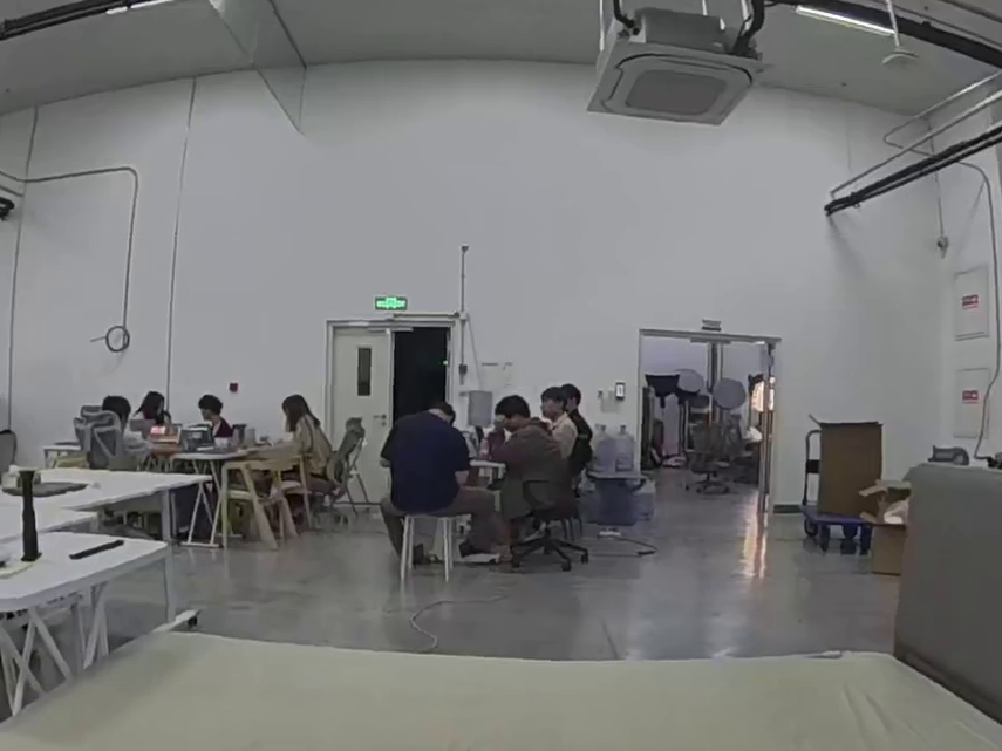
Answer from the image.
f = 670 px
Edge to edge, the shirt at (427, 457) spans 0.54 m.
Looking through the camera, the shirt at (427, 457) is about 4.05 m away.
